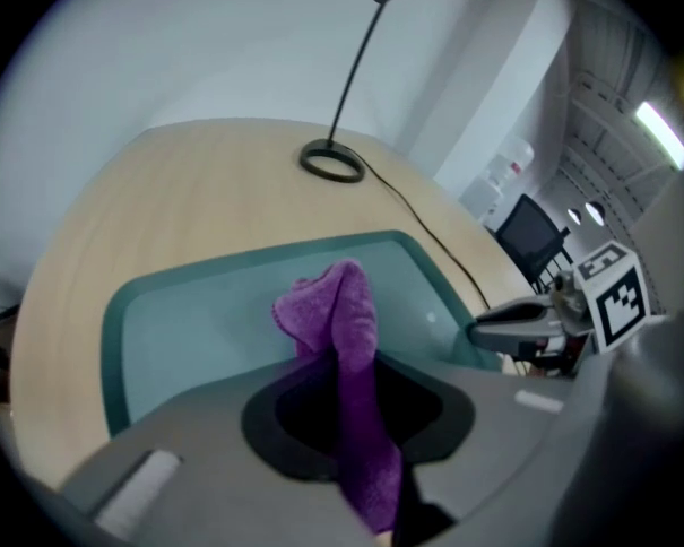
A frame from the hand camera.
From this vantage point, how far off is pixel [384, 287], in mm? Its depth is about 188 mm.
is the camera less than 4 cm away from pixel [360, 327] No.
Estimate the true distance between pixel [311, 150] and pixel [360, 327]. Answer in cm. Looks like 37.8 cm.
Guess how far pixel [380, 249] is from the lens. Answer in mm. Depth: 221 mm.
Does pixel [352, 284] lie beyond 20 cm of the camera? No.
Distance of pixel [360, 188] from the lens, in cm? 31.2 cm, roughly.
